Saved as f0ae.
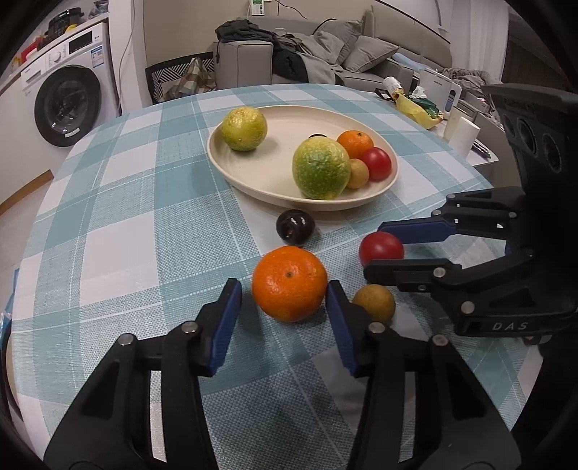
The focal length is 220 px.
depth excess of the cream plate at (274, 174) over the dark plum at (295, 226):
75 mm.
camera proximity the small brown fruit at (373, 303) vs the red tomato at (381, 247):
The small brown fruit.
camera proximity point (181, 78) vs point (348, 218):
Point (348, 218).
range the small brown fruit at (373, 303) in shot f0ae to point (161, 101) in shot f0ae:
2322 mm.
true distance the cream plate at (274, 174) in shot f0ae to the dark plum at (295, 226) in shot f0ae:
98 mm.
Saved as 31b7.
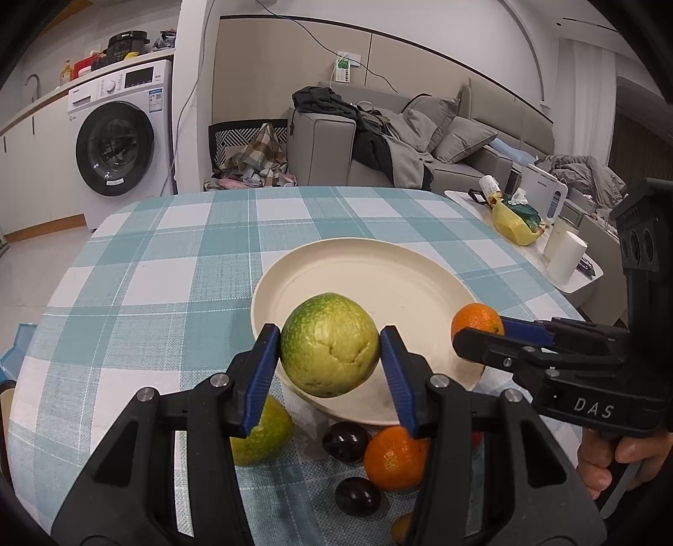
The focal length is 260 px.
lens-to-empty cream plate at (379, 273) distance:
322 mm.
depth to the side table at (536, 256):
679 mm.
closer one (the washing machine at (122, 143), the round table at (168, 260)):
The round table.
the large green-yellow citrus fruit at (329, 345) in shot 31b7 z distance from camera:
107 mm.
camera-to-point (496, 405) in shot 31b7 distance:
63 mm.
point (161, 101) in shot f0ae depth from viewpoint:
1651 mm.
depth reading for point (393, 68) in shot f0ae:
1516 mm.
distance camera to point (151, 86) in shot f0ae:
1494 mm.
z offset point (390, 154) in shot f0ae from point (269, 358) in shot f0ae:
125 mm.
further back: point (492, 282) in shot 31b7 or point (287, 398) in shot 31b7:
Point (492, 282) in shot 31b7.
